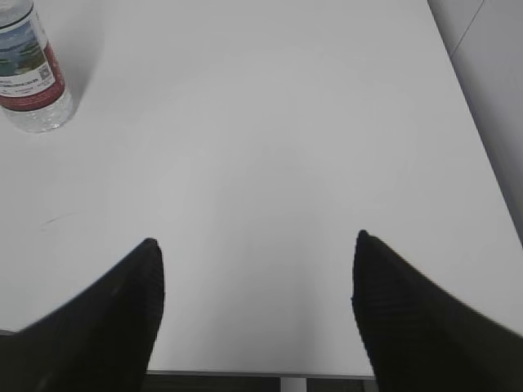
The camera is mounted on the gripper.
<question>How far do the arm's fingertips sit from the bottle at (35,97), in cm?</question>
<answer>Around 34.7 centimeters, I'd say.</answer>
